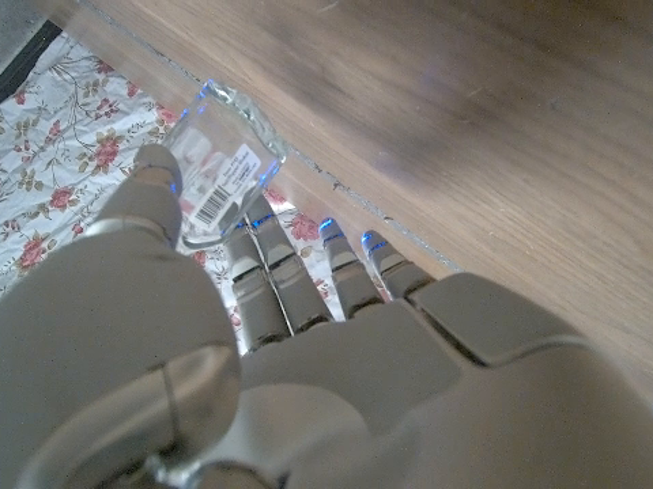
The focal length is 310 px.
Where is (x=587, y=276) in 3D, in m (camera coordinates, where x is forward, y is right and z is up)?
(0.170, 0.138, -0.016)

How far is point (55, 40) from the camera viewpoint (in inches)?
26.47

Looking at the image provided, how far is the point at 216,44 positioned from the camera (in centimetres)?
22.5

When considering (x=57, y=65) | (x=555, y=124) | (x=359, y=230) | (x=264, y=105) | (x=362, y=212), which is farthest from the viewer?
(x=57, y=65)

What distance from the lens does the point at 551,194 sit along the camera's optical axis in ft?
0.452

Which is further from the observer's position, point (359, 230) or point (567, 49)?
point (359, 230)

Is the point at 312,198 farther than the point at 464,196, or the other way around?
the point at 312,198

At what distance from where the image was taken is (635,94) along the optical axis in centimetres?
8.9

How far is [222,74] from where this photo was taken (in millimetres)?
265

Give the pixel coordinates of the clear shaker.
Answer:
[219,162]

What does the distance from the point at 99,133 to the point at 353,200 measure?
24.05 inches

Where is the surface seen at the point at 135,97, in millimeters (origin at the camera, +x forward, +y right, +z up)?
(627, -405, 286)

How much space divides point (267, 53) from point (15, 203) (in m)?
0.735

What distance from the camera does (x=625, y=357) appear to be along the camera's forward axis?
0.217 metres

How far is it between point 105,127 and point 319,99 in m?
0.640

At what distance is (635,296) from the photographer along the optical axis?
0.159m

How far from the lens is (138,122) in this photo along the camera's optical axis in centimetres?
61.6

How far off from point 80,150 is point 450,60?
0.758 m
